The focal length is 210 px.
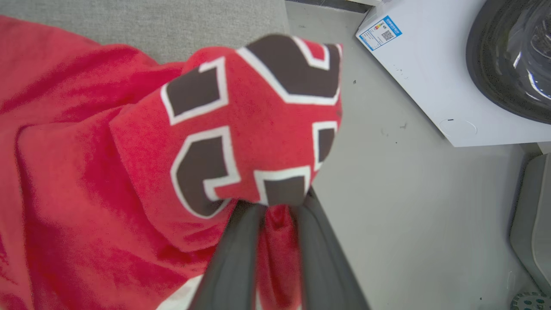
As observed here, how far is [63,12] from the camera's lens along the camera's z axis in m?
0.118

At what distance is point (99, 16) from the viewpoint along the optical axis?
127mm

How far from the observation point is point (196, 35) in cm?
15.4

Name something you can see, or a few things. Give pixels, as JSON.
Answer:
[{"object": "pale floor", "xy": [387, 193]}, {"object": "garment", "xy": [128, 172]}, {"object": "white washing machine", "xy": [452, 73]}]

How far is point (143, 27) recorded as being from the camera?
0.453 feet

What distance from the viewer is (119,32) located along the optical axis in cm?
13.1

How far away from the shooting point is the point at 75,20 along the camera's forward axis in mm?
121

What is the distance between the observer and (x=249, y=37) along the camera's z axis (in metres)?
0.175

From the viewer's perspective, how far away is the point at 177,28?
0.148 m
